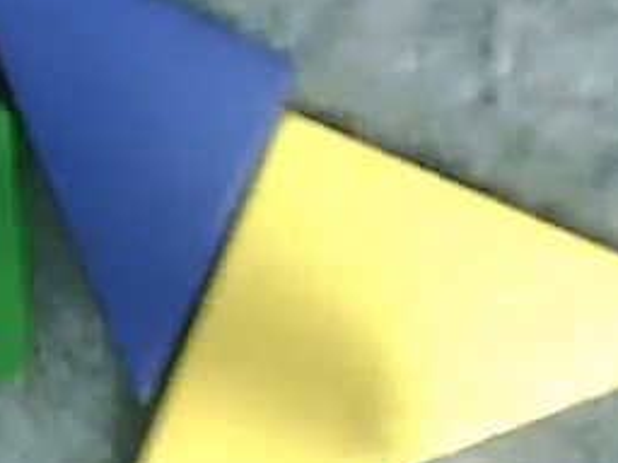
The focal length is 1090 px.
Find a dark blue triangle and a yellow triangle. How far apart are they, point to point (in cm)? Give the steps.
Dark blue triangle: pixel (148, 104), depth ≈ 13.9 cm
Yellow triangle: pixel (394, 319), depth ≈ 14.6 cm
Gap in the image plane ≈ 4.2 cm
Depth gap = 14.6 - 13.9 = 0.7 cm
Total distance = √(gap in the image plane² + depth gap²) = √(4.2² + 0.7²) = 4.3 cm
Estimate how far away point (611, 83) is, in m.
0.146
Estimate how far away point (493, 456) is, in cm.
15.9
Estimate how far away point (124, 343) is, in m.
0.148
